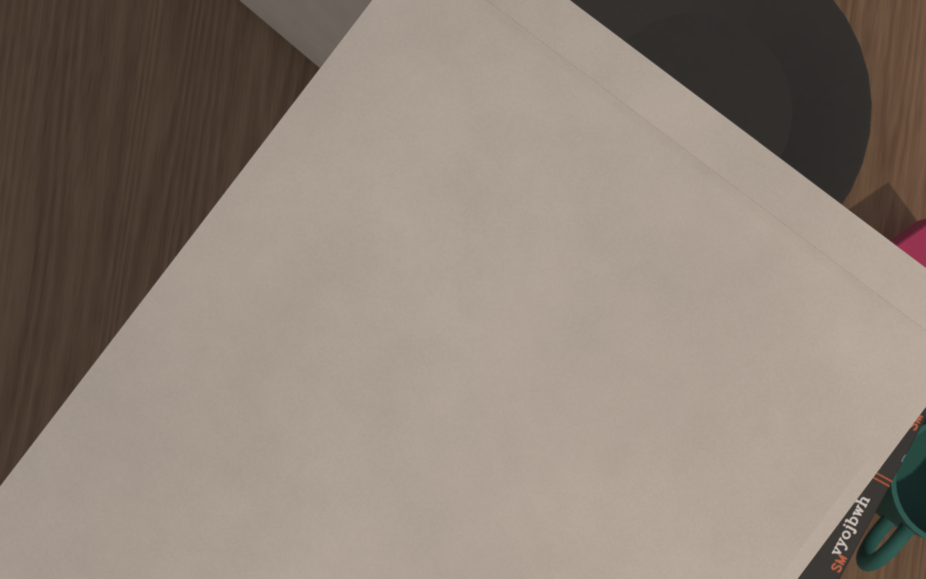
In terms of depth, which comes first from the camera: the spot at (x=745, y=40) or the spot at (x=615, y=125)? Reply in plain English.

The spot at (x=615, y=125), I think.

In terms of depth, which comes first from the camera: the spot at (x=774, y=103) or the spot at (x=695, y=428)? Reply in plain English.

The spot at (x=695, y=428), I think.

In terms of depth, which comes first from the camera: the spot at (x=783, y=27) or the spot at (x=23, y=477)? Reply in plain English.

The spot at (x=23, y=477), I think.

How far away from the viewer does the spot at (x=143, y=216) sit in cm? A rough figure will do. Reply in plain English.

104 centimetres or so.

